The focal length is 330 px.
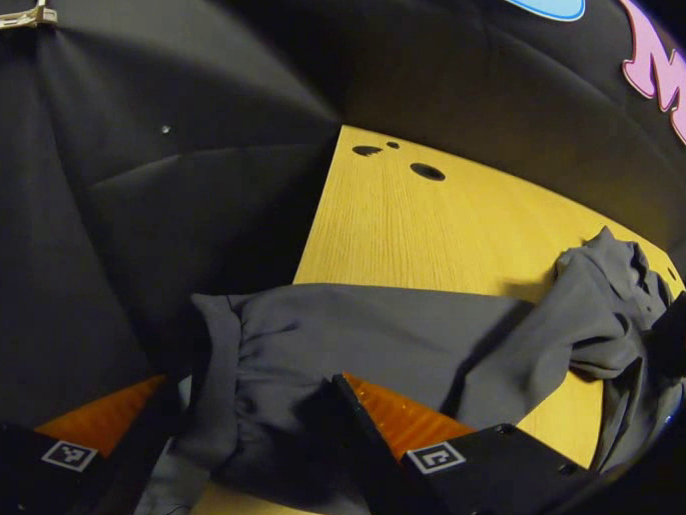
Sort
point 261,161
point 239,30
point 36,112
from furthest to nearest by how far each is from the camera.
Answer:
point 261,161
point 239,30
point 36,112

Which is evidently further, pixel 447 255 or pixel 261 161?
pixel 261 161

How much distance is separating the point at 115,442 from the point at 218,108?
46.6 cm

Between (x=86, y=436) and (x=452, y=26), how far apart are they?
1.864 ft

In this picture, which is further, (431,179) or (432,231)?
(431,179)

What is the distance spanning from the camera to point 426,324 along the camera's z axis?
0.650 feet

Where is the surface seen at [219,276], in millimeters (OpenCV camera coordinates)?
(-231, 43, 567)

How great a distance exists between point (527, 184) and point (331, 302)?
20.73 inches

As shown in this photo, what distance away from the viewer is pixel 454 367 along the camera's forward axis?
180mm

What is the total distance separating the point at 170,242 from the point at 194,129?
0.692 ft

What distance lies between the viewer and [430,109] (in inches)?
18.40

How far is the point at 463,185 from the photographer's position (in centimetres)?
42.1

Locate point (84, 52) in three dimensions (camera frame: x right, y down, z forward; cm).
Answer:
(-30.2, -30.0, 22.0)

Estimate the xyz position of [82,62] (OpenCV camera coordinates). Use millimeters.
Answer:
(-307, -285, 228)

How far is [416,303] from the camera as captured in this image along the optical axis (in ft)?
0.677

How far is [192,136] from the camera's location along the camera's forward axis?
0.394 meters

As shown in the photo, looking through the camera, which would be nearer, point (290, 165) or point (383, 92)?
point (383, 92)

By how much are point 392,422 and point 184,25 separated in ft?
1.661

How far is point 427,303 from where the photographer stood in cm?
20.9

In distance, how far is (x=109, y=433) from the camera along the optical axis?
7.0 cm

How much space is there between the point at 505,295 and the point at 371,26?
416 mm

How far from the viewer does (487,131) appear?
48.0cm

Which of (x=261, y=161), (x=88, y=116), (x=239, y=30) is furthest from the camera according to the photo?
(x=261, y=161)
